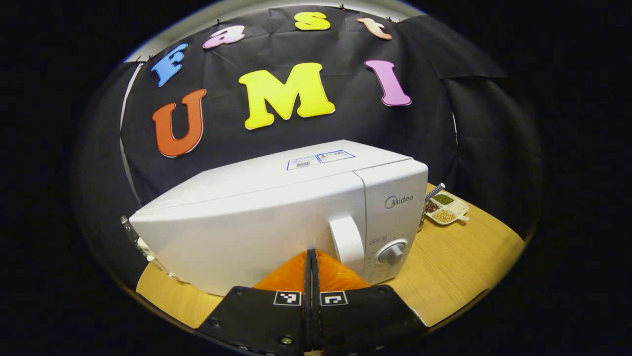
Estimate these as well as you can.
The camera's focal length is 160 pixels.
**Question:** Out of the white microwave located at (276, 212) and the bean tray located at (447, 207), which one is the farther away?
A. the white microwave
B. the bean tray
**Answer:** B

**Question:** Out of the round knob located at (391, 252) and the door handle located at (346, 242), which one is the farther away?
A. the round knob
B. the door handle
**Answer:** A

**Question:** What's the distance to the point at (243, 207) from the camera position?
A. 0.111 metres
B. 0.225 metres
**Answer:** A

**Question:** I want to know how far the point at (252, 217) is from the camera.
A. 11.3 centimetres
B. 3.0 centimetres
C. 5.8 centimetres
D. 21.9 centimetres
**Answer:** A

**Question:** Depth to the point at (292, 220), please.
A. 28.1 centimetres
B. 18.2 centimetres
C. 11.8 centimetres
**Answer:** C

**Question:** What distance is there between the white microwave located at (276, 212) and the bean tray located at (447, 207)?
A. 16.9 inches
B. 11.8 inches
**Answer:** A

